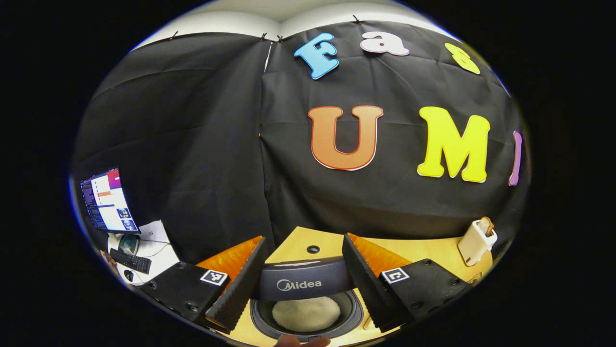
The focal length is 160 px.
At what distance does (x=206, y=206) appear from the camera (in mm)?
658

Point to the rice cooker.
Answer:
[307,308]

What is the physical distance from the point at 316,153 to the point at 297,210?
0.353m

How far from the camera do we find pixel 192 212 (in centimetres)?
61.7

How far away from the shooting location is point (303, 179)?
27.36 inches

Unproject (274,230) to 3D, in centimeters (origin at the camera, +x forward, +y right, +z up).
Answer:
(88.8, -20.1, -39.9)

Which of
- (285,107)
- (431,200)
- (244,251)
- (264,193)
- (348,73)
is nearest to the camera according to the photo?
(244,251)

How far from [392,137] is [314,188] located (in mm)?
418

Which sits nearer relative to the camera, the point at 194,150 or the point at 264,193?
the point at 194,150

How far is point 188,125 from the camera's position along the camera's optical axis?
1.731 ft

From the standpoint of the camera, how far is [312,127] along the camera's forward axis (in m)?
0.657

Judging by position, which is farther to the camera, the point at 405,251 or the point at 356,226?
the point at 356,226

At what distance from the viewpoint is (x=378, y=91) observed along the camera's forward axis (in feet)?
1.568

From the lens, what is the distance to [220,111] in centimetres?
60.5

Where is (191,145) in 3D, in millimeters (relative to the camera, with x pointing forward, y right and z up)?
(568, -551, 158)

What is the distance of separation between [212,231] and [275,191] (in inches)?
18.10

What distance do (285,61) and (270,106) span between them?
13.50 inches

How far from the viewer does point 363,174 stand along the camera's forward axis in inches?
23.01
